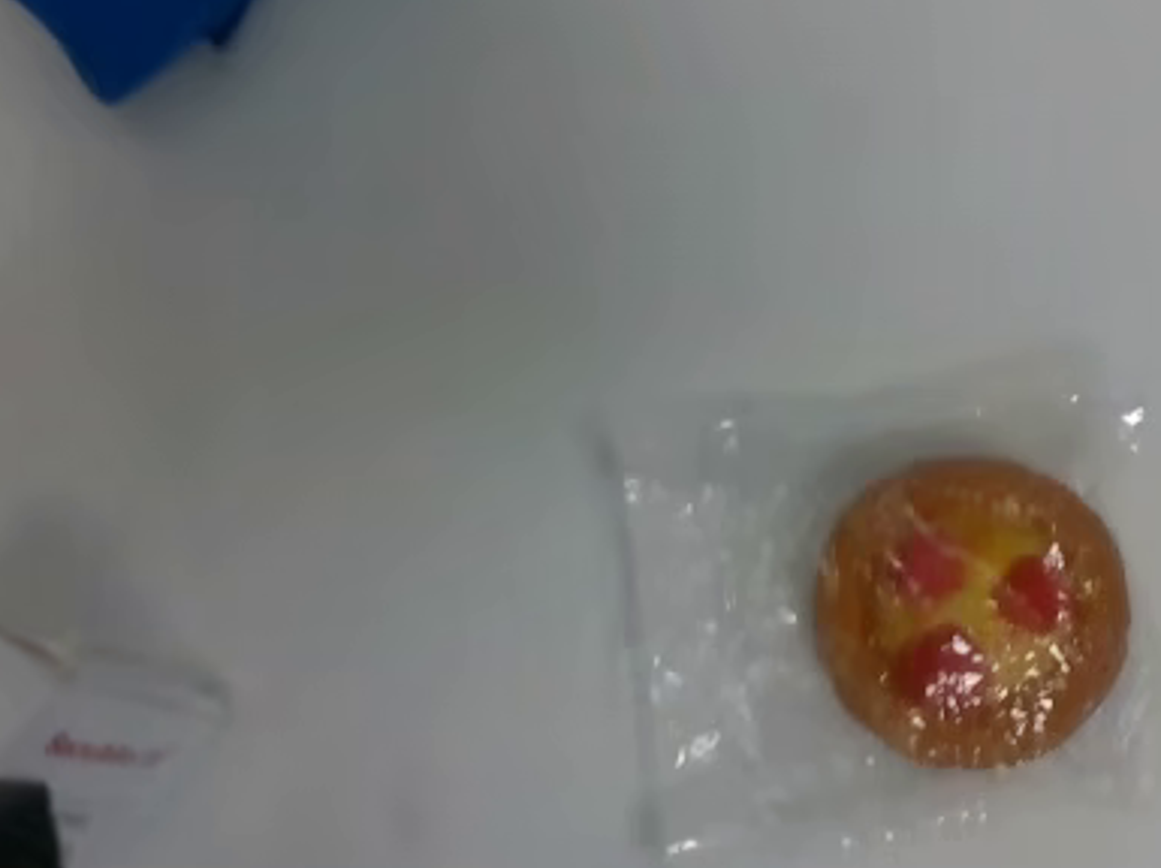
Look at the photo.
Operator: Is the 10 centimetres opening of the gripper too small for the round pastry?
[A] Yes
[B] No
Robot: [B]
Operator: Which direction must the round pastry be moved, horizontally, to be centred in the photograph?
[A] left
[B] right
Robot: [A]
